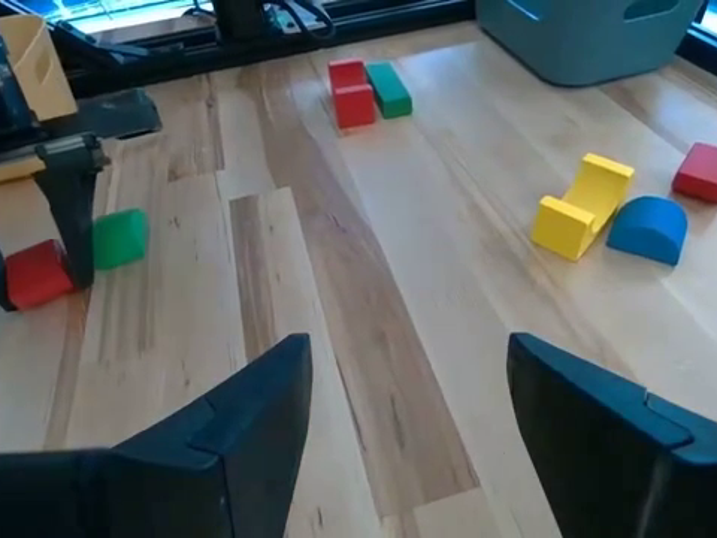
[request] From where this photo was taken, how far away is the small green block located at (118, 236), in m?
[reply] 0.30 m.
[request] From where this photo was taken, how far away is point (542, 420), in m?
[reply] 0.09 m.
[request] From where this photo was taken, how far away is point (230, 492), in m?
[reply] 0.06 m.
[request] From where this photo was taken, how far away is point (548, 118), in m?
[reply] 0.37 m.
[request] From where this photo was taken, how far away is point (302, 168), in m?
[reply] 0.36 m.
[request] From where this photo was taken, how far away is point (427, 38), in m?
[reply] 0.50 m.
